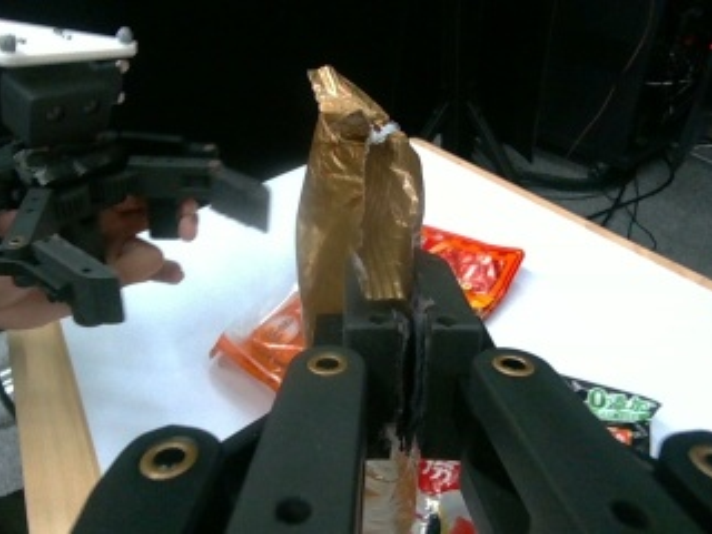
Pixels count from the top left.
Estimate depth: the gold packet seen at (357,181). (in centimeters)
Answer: Maybe 9.5 centimeters.
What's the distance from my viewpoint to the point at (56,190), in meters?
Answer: Estimated at 0.228 meters.
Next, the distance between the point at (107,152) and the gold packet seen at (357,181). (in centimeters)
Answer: Straight line: 20.8 centimeters.
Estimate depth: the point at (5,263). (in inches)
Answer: Around 7.4 inches.
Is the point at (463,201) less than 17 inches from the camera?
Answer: No.
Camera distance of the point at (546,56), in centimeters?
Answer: Its depth is about 134.5 centimeters.
